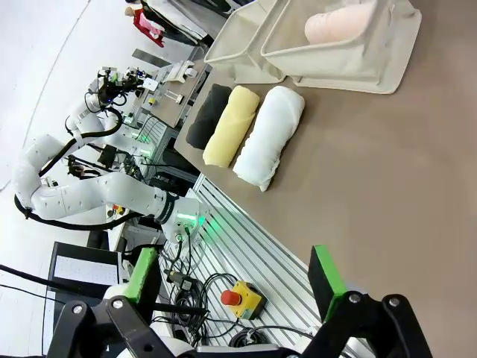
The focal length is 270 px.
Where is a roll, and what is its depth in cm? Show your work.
Location: (279, 115)
Endpoints: (248, 182), (291, 90)
Size in pixels = √((291 - 248)² + (182 - 90)²) = 102 px
Real size ≈ 20.6 cm
Distance = focal length × real size / size in pixels = 270 × 20.6 / 102 = 54.5 cm
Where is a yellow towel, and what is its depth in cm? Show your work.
Location: (237, 115)
Endpoints: (214, 164), (249, 90)
Size in pixels = √((249 - 214)² + (164 - 90)²) = 82 px
Real size ≈ 20.9 cm
Distance = focal length × real size / size in pixels = 270 × 20.9 / 82 = 68.8 cm
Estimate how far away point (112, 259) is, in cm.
120.8
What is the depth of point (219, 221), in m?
0.926
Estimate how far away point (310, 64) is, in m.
0.453
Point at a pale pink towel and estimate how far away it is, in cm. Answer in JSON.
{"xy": [341, 24], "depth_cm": 44.2}
